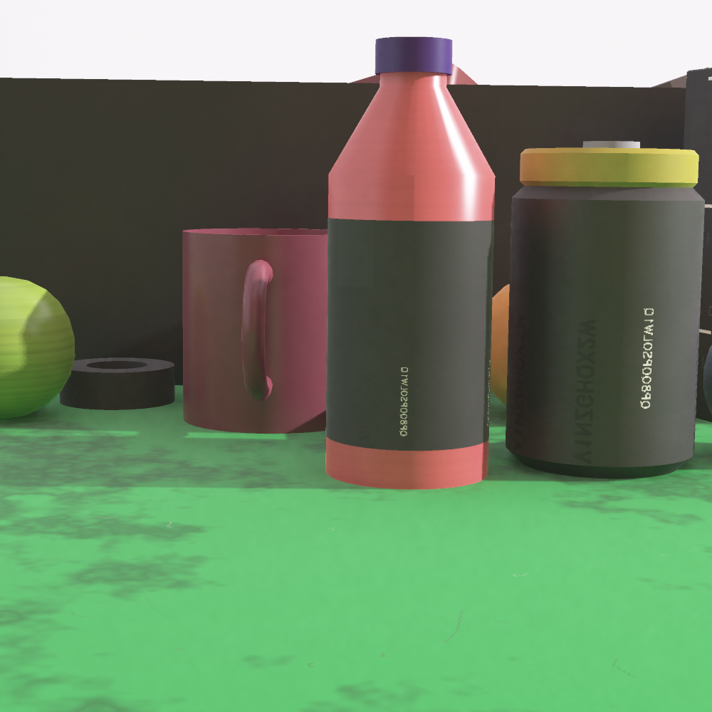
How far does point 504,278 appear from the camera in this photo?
0.796m

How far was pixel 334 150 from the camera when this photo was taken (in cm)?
78.3

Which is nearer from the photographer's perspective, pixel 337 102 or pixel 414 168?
pixel 414 168

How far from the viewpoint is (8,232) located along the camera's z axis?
0.782 meters

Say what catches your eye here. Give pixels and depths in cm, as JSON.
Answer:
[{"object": "jar", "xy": [604, 311], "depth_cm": 54.5}, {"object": "mug", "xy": [289, 330], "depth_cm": 64.4}]

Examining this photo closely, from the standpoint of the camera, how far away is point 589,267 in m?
0.545

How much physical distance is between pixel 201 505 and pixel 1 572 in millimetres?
102

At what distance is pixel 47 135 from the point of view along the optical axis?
2.546 ft

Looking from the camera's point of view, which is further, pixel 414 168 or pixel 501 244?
pixel 501 244

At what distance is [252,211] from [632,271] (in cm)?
29.7

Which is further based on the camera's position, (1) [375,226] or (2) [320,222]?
(2) [320,222]

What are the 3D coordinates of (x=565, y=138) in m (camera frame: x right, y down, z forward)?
(0.117, -0.122, 0.787)

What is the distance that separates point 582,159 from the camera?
544 millimetres

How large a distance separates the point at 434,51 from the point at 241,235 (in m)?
0.146

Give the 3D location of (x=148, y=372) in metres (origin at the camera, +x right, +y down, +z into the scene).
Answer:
(-0.105, 0.009, 0.714)

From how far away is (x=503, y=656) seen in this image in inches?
13.74

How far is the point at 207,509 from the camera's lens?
0.499m

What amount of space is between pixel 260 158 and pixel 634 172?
292 mm
